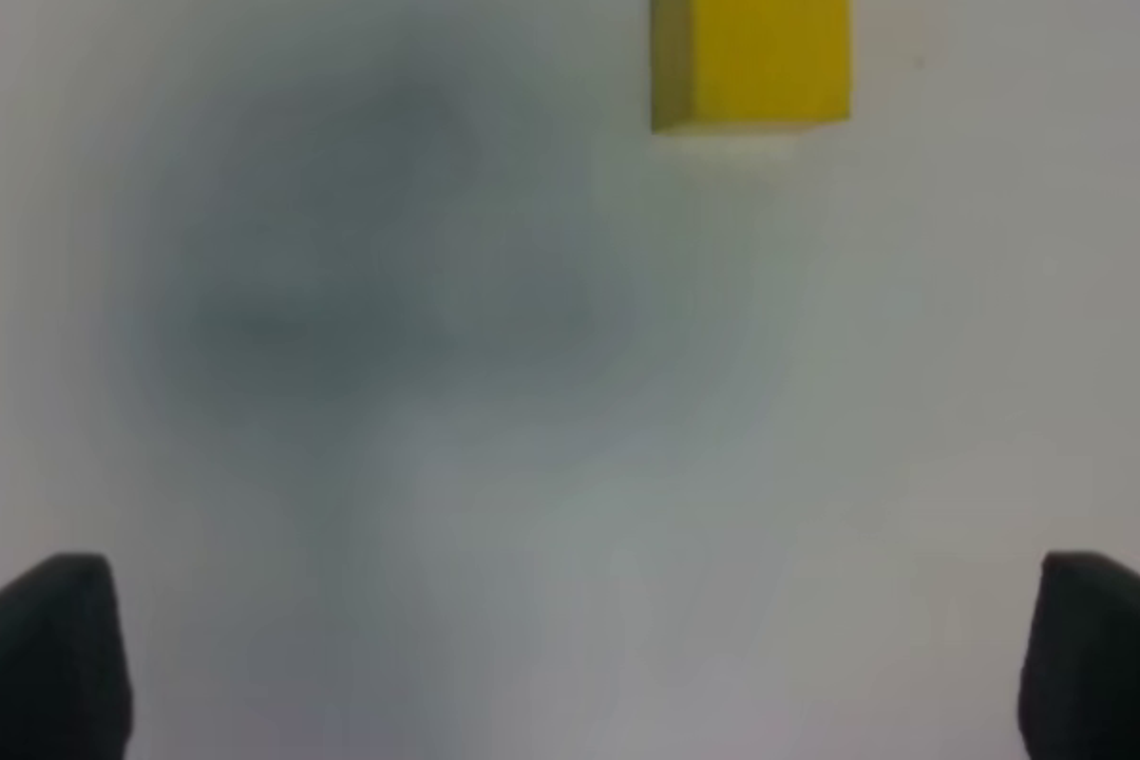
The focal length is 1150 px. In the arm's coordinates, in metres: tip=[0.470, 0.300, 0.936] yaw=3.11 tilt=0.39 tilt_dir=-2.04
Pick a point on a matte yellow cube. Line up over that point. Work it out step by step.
Matte yellow cube: at (749, 29)
Spot straight below the gripper: (444, 391)
Gap right in the picture ≈ 0.072 m
Gap up in the picture ≈ 0.090 m
Picture right, in the arm's axes = (cos(yaw), sin(yaw)) = (cos(3.11), sin(3.11)) = (-1.000, 0.032)
Picture up, in the arm's axes = (-sin(yaw), cos(yaw)) = (-0.032, -1.000)
Move = gap right × picture right + gap up × picture up = 0.072 × (-1.000, 0.032) + 0.090 × (-0.032, -1.000) = (-0.075, -0.088) m
Goal = tip + move = (0.470, 0.300) + (-0.075, -0.088) = (0.395, 0.212) m
Length of the move = √((-0.075)² + (-0.088)²) = 0.116 m
Lined up before the move (within 0.02 m)? 0.116 ≥ 0.02, so no
